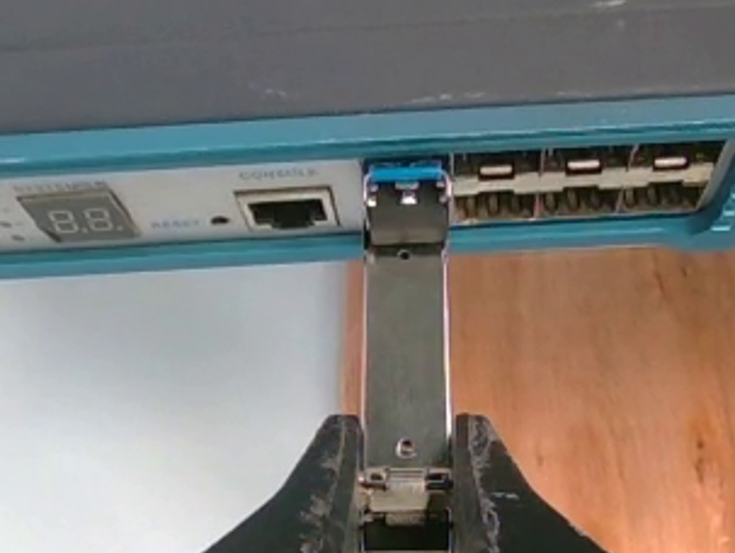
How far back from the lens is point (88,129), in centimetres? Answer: approximately 14.8 centimetres
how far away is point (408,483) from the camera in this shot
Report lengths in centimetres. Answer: approximately 13.5 centimetres
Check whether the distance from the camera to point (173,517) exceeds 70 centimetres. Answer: no
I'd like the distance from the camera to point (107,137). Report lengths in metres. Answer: approximately 0.147 metres
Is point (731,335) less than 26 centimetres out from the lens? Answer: no
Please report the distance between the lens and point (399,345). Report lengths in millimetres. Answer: approximately 145 millimetres
